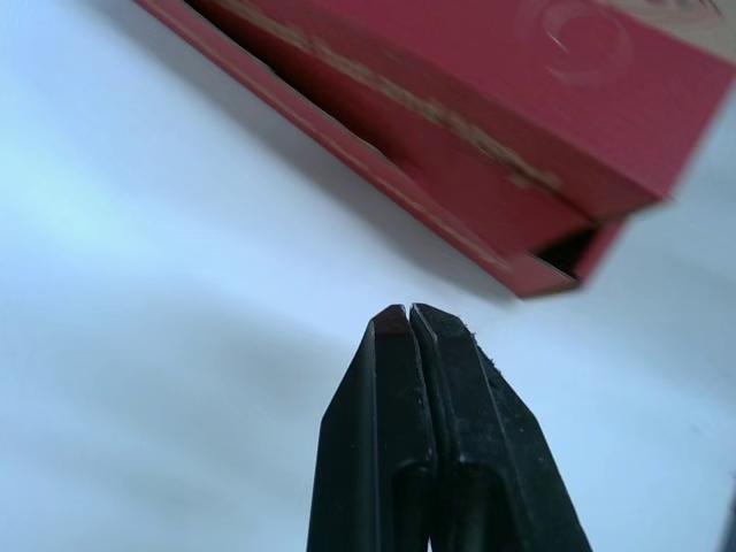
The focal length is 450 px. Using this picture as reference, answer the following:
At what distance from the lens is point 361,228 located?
0.607ft

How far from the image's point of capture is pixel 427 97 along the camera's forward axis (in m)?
0.118

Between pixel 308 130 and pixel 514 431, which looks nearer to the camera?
pixel 514 431

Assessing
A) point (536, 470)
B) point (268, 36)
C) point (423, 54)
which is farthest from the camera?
point (268, 36)

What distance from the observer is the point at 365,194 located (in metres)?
0.187

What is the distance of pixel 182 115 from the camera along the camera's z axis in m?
0.176

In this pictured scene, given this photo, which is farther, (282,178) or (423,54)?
(282,178)

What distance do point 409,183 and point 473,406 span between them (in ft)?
0.371

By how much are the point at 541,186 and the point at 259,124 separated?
116mm

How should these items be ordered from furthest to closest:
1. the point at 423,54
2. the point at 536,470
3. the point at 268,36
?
1. the point at 268,36
2. the point at 423,54
3. the point at 536,470

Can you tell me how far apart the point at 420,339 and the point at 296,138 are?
131mm

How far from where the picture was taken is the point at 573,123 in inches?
3.72

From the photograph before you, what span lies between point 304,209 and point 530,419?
13.5 cm

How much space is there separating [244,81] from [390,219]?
8.0 centimetres

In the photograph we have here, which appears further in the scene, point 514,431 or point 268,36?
point 268,36

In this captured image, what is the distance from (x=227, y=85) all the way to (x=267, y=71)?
33mm

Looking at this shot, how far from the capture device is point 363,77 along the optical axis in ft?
0.436

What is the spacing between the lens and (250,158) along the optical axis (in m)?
0.179

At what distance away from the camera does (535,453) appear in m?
0.059

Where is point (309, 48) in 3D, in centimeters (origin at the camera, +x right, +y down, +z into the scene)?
(-1.9, -7.1, 14.0)

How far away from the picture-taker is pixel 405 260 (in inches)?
7.31

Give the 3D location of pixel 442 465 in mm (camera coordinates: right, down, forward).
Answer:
(9, 25, 59)

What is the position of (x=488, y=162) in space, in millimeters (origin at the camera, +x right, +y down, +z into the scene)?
(33, -32, 127)
